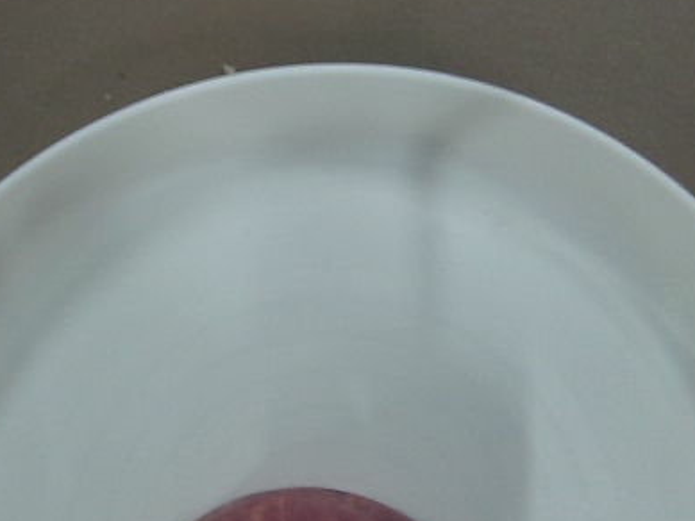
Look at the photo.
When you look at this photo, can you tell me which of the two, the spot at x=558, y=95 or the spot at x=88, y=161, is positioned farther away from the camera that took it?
Between the spot at x=88, y=161 and the spot at x=558, y=95, the one that lies farther from the camera is the spot at x=558, y=95.
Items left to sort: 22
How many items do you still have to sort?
22 items
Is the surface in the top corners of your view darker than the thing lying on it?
Yes, it's darker.
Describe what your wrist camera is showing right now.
A pale round plate sits on a brownish-grey surface, with the top of a rounded reddish object showing at the bottom edge of the view.
